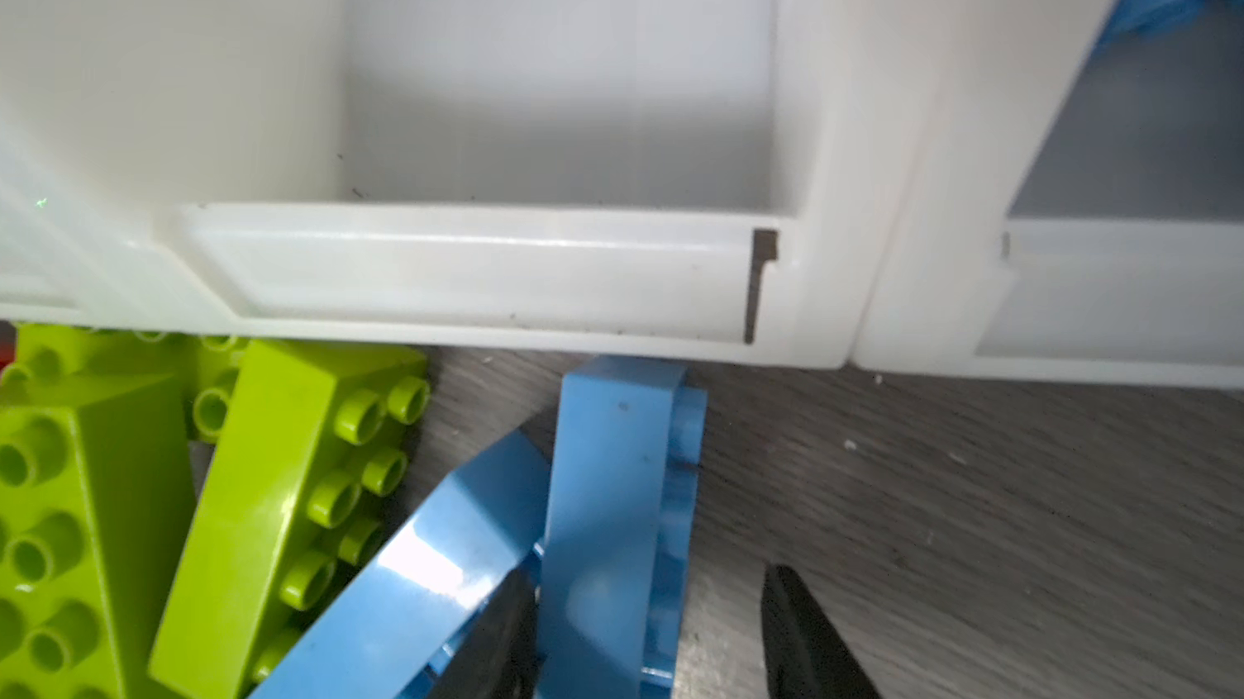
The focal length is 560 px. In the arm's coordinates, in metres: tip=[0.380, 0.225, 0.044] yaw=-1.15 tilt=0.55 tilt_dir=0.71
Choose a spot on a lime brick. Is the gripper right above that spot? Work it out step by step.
Lime brick: pixel (283, 515)
Where the gripper would land: (649, 593)
Gap right in the image ≈ -0.067 m
Gap up in the image ≈ 0.010 m
Image right, in the arm's axes = (cos(yaw), sin(yaw)) = (cos(-1.15), sin(-1.15)) = (0.408, -0.913)
Image up, in the arm's axes = (-sin(yaw), cos(yaw)) = (0.913, 0.408)
Move = gap right × image right + gap up × image up = -0.067 × (0.408, -0.913) + 0.010 × (0.913, 0.408) = (-0.018, 0.065) m
Target = tip + move = (0.380, 0.225) + (-0.018, 0.065) = (0.362, 0.290) m
Distance to move = √((-0.018)² + 0.065²) = 0.067 m
Lined up (within 0.02 m)? 0.067 ≥ 0.02, so no
